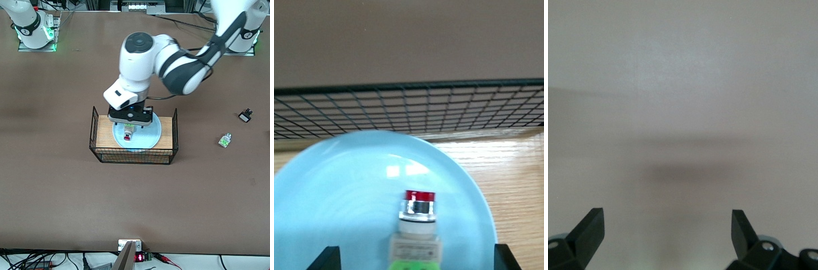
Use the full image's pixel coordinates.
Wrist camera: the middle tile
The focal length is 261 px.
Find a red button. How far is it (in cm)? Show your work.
Location: (414, 254)
Edges: (389, 249), (441, 251)
Size in pixels = √((441 − 389)² + (251 − 249)²) = 52 px
True size ≈ 3.9 cm
Depth = focal length × true size / size in pixels = 261 × 3.9 / 52 = 19.6 cm
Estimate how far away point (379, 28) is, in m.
0.40
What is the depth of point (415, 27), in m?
0.41
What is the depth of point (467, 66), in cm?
40.6
